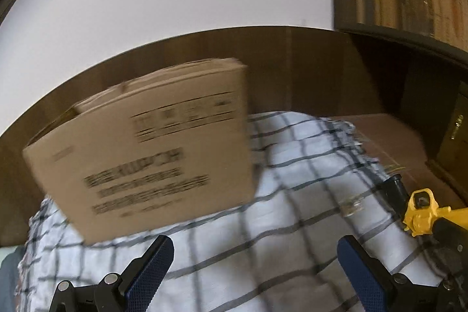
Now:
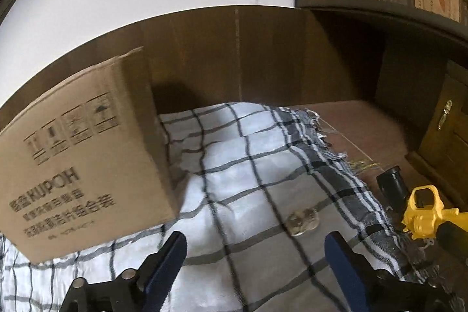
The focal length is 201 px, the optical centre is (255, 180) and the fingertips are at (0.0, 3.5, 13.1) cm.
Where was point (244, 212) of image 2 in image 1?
[309, 197]
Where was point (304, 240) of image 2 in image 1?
[354, 219]
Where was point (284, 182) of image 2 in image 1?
[335, 177]
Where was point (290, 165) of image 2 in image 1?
[338, 164]
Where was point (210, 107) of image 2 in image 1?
[266, 114]
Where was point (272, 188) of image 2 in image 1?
[327, 180]
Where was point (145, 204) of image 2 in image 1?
[233, 186]
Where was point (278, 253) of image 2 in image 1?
[337, 228]
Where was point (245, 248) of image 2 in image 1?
[313, 223]
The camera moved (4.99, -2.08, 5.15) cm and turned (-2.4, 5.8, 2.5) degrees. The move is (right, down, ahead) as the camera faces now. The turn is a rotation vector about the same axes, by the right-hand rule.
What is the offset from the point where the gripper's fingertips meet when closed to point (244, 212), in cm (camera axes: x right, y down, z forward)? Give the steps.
In image 1: (309, 197)
Lens distortion: small
With the camera's turn undone = (309, 197) rotated by (2.4, -5.8, -2.5) degrees = (288, 186)
Shift in x = 288 − 244 = 44 px
Pixels from centre = 288 − 255 = 33 px
Depth = (focal length × move right − pixels from centre × move ahead) / shift = (201 × 4.99 − 33 × 5.15) / 44 = (1002.99 − 169.95) / 44 = 833.04 / 44 = 18.9 cm
Right of the camera = (x − centre x) × depth / focal length = (244 − 255) × 18.9 / 201 = -1.0 cm
Down from the camera = (y − centre y) × depth / focal length = (212 − 180) × 18.9 / 201 = 3.0 cm
Offset = (right, down, depth) − fingertips = (-1.0, 3.0, 18.9) − (0.0, 3.5, 13.1) = (-1.0, -0.5, 5.8) cm
Would closing now pinch that exact spot? no
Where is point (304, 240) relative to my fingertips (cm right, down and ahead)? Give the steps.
In image 1: (354, 219)
Lens distortion: large, but it mostly cancels out here
With the camera's turn undone = (354, 219) rotated by (2.4, -5.8, -2.5) degrees = (331, 205)
Shift in y = 205 − 240 = -35 px
Pixels from centre = 205 − 180 = 25 px
Depth = (focal length × move down − pixels from centre × move ahead) / shift = (201 × (-2.08) − 25 × 5.15) / (-35) = (-418.08 − 128.75) / (-35) = -546.83 / (-35) = 15.6 cm
Right of the camera ≈ 4.0 cm
Down from the camera ≈ 5.0 cm
Offset = (right, down, depth) − fingertips = (4.0, 5.0, 15.6) − (0.0, 3.5, 13.1) = (4.0, 1.5, 2.5) cm
Would closing now pinch that exact spot? no
